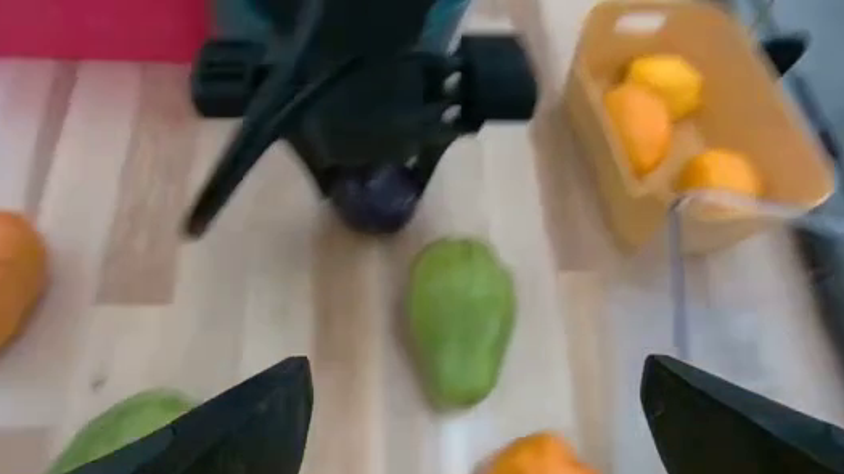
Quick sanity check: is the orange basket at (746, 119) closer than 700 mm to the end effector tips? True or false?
True
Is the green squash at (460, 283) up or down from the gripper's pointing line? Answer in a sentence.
For pointing at the green squash at (460, 283), the required vertical shift in the tool frame is down.
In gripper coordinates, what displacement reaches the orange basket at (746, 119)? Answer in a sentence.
The TCP reaches the orange basket at (746, 119) after a tool-frame translation of 249 mm right, 41 mm up and 356 mm forward.
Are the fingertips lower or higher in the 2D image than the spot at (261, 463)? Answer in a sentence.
In the 2D image, the fingertips appear higher than the spot at (261, 463).
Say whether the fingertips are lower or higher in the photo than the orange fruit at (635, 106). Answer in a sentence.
In the photo, the fingertips appear lower than the orange fruit at (635, 106).
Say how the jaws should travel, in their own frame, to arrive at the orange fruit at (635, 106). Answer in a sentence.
The fingertips will meet the orange fruit at (635, 106) after a gripper-frame move of 147 mm right, 51 mm up and 332 mm forward.
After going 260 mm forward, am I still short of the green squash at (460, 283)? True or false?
False
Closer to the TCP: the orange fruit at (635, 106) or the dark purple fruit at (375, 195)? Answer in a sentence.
Of the orange fruit at (635, 106) and the dark purple fruit at (375, 195), the one with less distance to the fingertips is the dark purple fruit.
